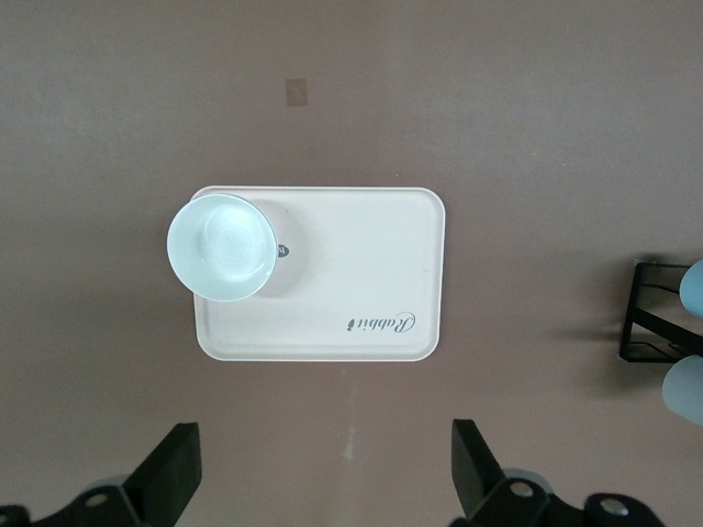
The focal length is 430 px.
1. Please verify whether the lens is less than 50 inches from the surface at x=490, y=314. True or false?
true
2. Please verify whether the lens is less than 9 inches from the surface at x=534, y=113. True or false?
false
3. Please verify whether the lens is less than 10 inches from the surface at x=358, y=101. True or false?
false
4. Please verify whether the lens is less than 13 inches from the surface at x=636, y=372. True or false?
false
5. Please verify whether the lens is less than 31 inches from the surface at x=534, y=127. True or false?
true
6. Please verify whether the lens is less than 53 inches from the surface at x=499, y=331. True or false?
true
